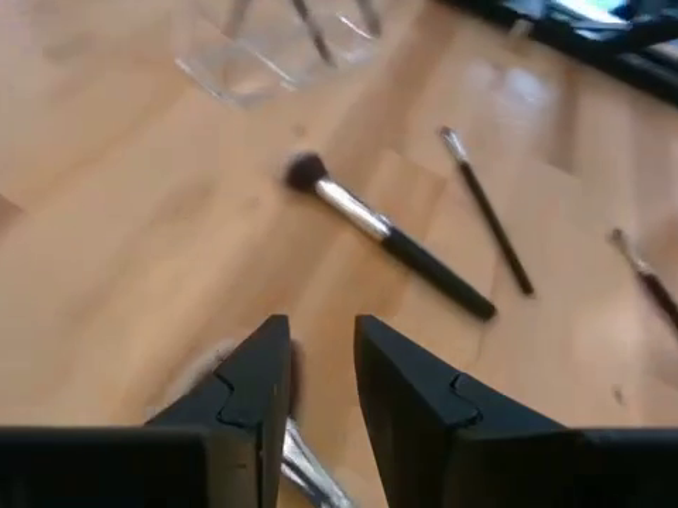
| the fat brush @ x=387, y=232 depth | 26.0 cm |
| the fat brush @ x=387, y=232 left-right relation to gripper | right |
